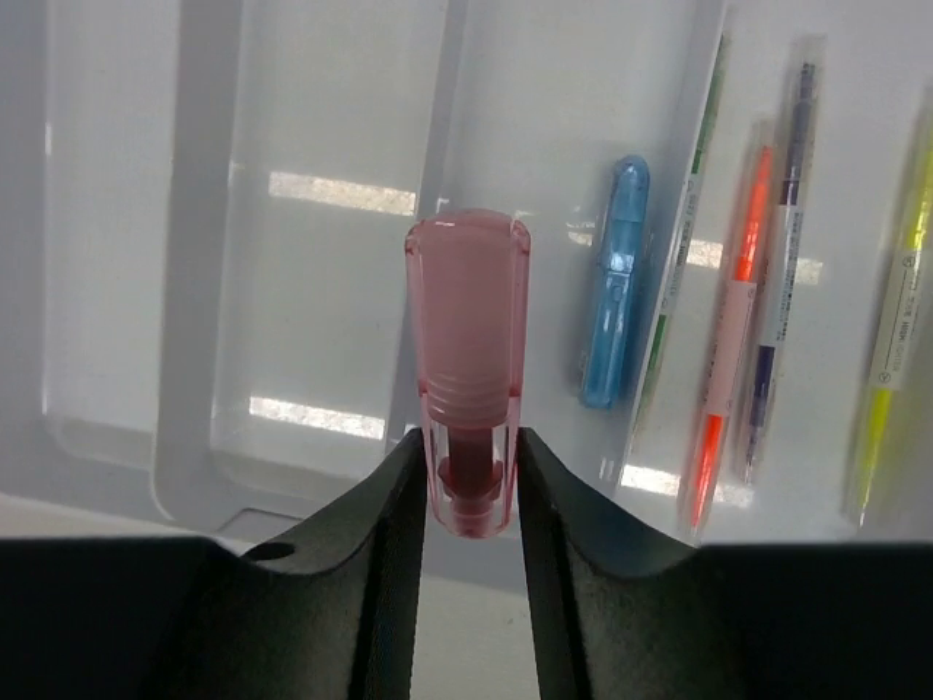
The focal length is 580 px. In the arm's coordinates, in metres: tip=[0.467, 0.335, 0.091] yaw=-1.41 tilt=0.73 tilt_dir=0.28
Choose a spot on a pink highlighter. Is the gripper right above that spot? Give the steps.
Pink highlighter: pixel (464, 255)
Where the gripper would land: (472, 428)
Offset right in the picture: about 0.001 m
Offset up in the picture: about 0.043 m
Picture right, in the arm's axes = (cos(yaw), sin(yaw)) = (cos(-1.41), sin(-1.41)) = (0.160, -0.987)
Picture up, in the arm's axes = (-sin(yaw), cos(yaw)) = (0.987, 0.160)
Move = offset right * picture right + offset up * picture up = 0.001 * (0.160, -0.987) + 0.043 * (0.987, 0.160) = (0.043, 0.006) m
Target = tip + move = (0.467, 0.335) + (0.043, 0.006) = (0.510, 0.341) m
Distance to move = sqrt(0.043^2 + 0.006^2) = 0.043 m
Lined up (within 0.02 m)? 0.043 >= 0.02, so no
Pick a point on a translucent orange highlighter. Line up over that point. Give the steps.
Translucent orange highlighter: pixel (734, 320)
Where the gripper would land: (472, 428)
Offset right in the picture: about 0.085 m
Offset up in the picture: about 0.024 m
Picture right, in the arm's axes = (cos(yaw), sin(yaw)) = (cos(-1.41), sin(-1.41)) = (0.160, -0.987)
Picture up, in the arm's axes = (-sin(yaw), cos(yaw)) = (0.987, 0.160)
Move = offset right * picture right + offset up * picture up = 0.085 * (0.160, -0.987) + 0.024 * (0.987, 0.160) = (0.037, -0.080) m
Target = tip + move = (0.467, 0.335) + (0.037, -0.080) = (0.504, 0.255) m
Distance to move = sqrt(0.037^2 + (-0.080)^2) = 0.088 m
Already lined up (within 0.02 m)? 0.088 >= 0.02, so no
